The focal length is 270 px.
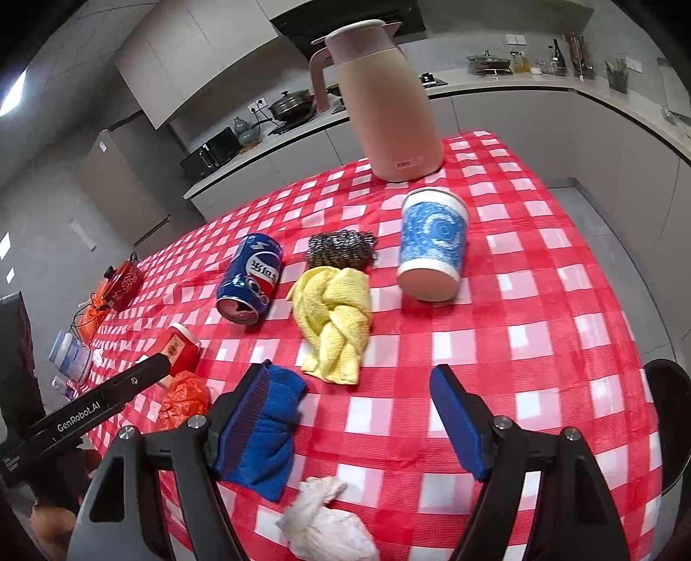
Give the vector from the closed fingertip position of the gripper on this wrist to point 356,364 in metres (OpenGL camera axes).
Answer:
(0.006, -0.016, -0.076)

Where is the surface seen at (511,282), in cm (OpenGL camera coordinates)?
(14.9, 1.4, -20.8)

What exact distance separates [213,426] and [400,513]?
0.14 meters

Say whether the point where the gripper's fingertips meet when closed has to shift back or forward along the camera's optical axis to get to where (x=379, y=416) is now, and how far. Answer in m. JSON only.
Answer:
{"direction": "forward", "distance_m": 0.057}

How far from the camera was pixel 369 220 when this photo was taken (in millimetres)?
348

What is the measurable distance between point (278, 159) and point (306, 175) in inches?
9.10

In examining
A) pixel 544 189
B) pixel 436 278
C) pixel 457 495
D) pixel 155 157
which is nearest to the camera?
pixel 457 495

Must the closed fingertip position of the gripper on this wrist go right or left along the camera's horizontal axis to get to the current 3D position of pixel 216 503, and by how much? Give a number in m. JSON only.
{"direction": "left", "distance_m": 0.033}

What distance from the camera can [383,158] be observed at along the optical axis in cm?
36.1

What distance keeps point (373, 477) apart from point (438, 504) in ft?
0.17

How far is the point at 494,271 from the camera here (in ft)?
0.73

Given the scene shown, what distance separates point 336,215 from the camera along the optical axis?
1.277ft

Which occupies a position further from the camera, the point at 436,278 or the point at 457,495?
the point at 436,278

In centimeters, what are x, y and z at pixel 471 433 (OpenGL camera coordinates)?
(4.0, -4.3, -7.0)

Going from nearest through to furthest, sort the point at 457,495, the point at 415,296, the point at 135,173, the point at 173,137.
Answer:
the point at 457,495
the point at 415,296
the point at 135,173
the point at 173,137

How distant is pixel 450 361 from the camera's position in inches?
7.49

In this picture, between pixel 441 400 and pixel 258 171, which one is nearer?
pixel 441 400

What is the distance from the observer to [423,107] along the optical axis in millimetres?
296

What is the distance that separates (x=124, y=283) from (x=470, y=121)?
1842 mm

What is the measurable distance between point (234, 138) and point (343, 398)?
7.778 feet

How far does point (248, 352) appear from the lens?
284 mm

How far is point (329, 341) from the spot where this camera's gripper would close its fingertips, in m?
0.09

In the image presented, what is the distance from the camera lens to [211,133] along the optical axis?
1.86 m

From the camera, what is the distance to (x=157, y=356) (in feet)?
0.51

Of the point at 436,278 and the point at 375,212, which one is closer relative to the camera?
the point at 436,278

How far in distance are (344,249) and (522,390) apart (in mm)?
214

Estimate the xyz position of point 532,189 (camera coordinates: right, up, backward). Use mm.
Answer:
(244, 143, -266)
